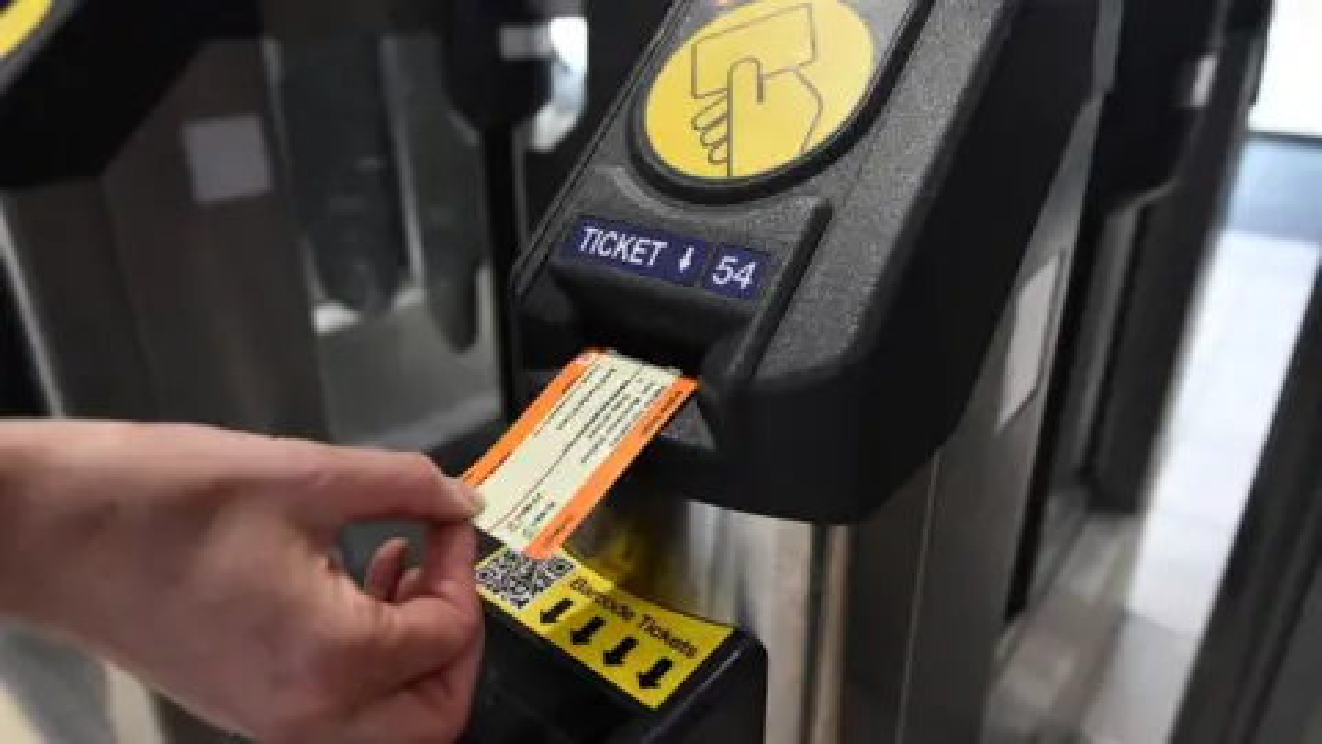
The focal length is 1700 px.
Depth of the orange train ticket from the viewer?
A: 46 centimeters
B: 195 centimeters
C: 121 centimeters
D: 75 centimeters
A

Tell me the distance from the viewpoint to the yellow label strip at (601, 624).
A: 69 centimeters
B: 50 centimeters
B

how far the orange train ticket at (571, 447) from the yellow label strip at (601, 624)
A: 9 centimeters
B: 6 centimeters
B

